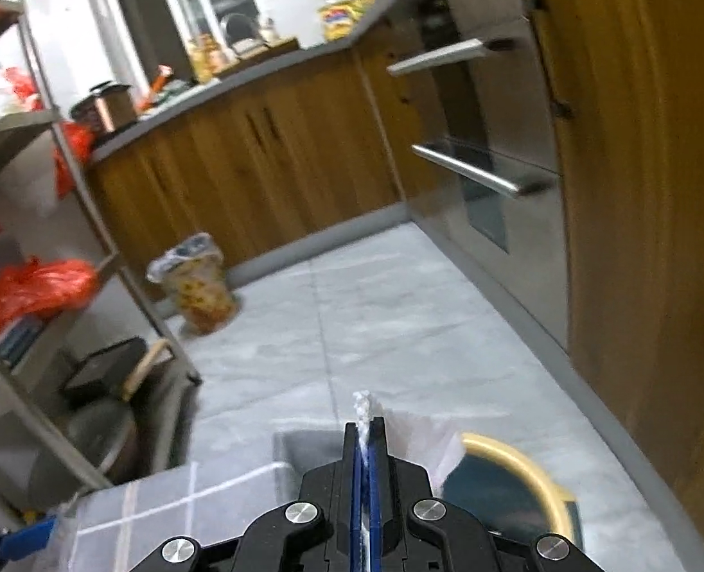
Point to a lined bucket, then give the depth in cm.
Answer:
[198, 286], 128.0 cm

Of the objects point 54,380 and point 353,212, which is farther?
point 353,212

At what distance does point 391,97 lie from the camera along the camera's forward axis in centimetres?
111.3

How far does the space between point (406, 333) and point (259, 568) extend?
95.1cm

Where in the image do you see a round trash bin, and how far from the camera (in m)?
(544, 483), 0.283 m

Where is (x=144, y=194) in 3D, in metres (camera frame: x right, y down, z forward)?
(-0.810, -0.378, 1.375)

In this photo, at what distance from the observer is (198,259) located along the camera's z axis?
1.26m

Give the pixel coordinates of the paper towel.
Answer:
(423, 446)

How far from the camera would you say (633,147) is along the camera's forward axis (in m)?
0.29

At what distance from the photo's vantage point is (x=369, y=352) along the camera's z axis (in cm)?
97.9

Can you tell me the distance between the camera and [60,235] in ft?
3.76

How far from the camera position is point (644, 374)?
0.38m

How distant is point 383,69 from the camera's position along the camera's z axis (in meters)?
1.05

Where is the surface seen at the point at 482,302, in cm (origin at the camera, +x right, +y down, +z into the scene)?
(34.0, 3.7, 99.9)

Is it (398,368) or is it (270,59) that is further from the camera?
(270,59)

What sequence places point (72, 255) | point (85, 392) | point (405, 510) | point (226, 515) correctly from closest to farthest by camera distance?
point (405, 510) → point (226, 515) → point (85, 392) → point (72, 255)

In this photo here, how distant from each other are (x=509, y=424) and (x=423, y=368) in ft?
0.84

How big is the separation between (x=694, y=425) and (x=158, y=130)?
165.0cm

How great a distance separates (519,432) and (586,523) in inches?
8.59

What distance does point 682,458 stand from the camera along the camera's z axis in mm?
309
